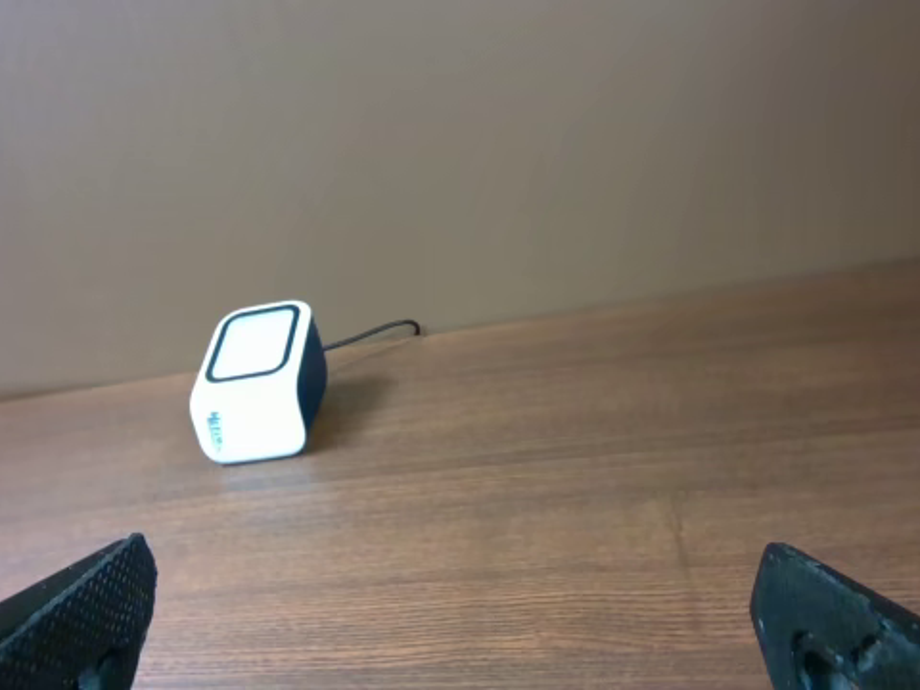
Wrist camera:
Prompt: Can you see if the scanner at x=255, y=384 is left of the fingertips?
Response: Yes

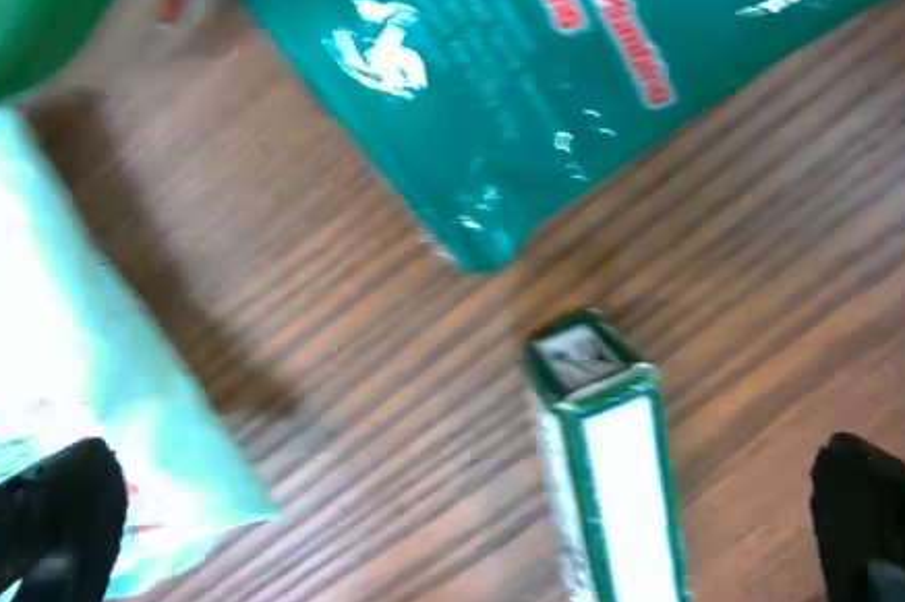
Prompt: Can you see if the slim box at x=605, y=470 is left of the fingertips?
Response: No

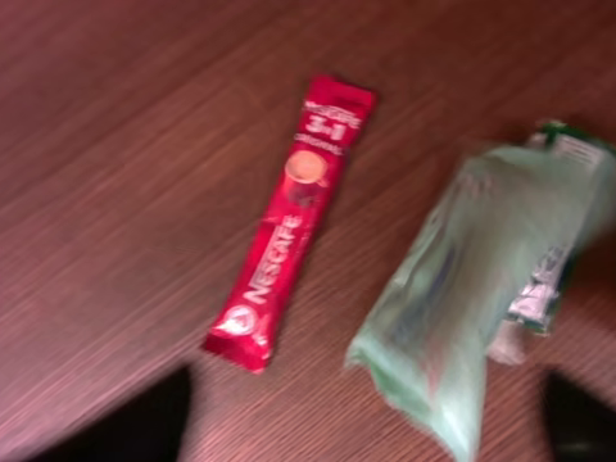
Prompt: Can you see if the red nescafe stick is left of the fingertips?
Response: Yes

